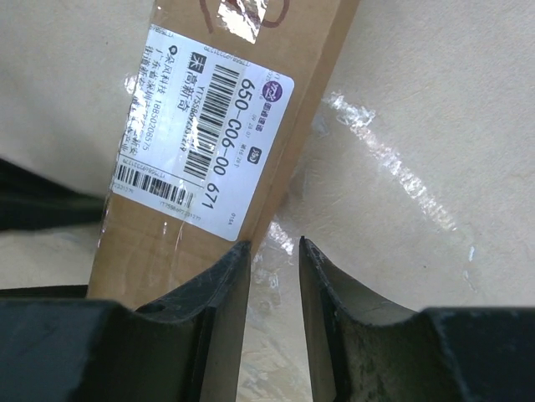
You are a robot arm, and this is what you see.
Report the 3D vector pointing from the gripper's fingertips to the white label. Axes: x forward, y left, z up. Units: centimeters. [-1.4, 2.6, 5.7]
